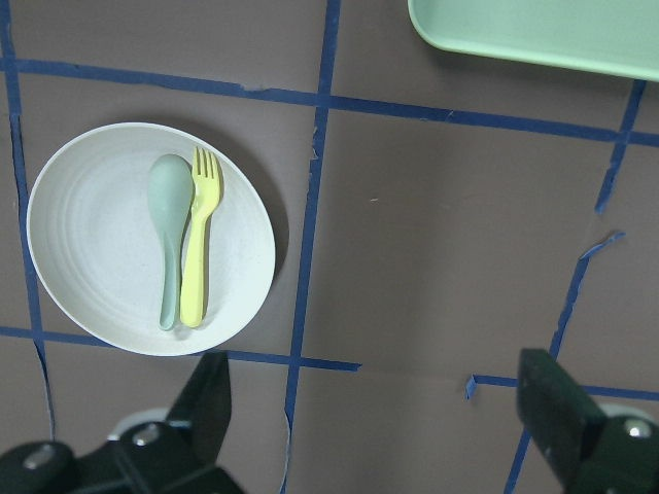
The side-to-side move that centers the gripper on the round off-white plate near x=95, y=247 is 22.4 centimeters to the left.
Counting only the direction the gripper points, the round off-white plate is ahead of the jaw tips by 24.7 centimeters.
